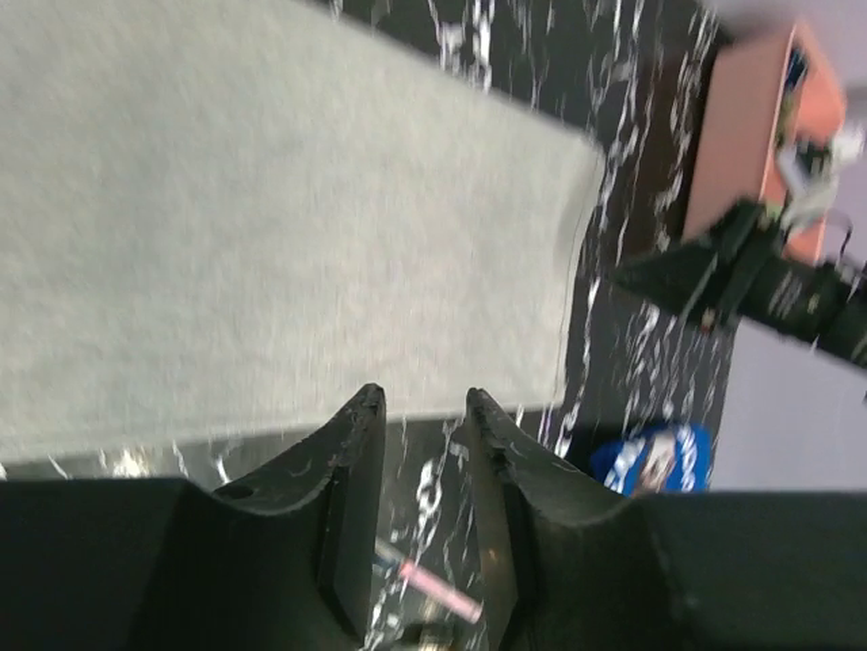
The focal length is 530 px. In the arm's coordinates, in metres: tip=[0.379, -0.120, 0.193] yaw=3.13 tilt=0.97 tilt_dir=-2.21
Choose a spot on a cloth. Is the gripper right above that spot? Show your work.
Cloth: at (263, 216)
Where the gripper would land: (211, 327)
Gap right in the image ≈ 0.030 m
Gap up in the image ≈ 0.061 m
Image right, in the arm's axes = (cos(yaw), sin(yaw)) = (cos(3.13), sin(3.13)) = (-1.000, 0.012)
Image up, in the arm's axes = (-sin(yaw), cos(yaw)) = (-0.012, -1.000)
Move = gap right × image right + gap up × image up = 0.030 × (-1.000, 0.012) + 0.061 × (-0.012, -1.000) = (-0.031, -0.061) m
Target = tip + move = (0.379, -0.120) + (-0.031, -0.061) = (0.348, -0.181) m
Distance to move = √((-0.031)² + (-0.061)²) = 0.068 m
Lined up (within 0.02 m)? 0.068 ≥ 0.02, so no
